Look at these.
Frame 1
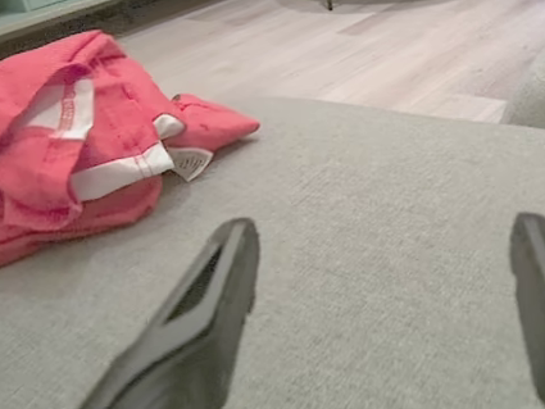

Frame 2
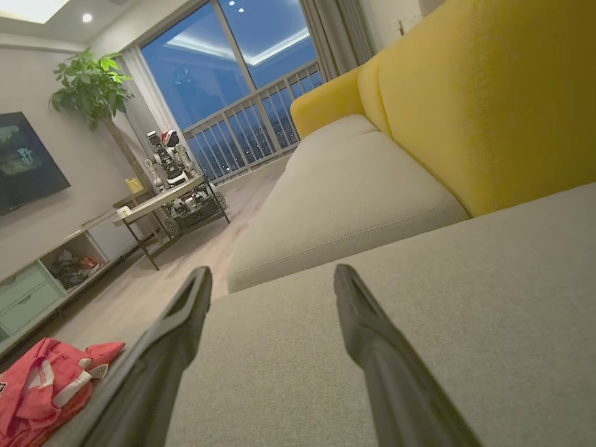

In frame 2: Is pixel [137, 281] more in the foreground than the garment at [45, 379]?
No.
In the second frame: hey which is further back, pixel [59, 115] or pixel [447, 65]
Pixel [59, 115] lies farther out.
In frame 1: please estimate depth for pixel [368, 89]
It's roughly 151.0 centimetres from the lens.
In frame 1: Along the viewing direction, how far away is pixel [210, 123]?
Pixel [210, 123] sits about 44.5 centimetres away.
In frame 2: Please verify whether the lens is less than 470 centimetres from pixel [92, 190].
Yes.
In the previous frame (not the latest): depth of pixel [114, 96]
It's 40.4 centimetres away.
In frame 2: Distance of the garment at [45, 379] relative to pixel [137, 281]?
Around 198.6 centimetres, point to point.
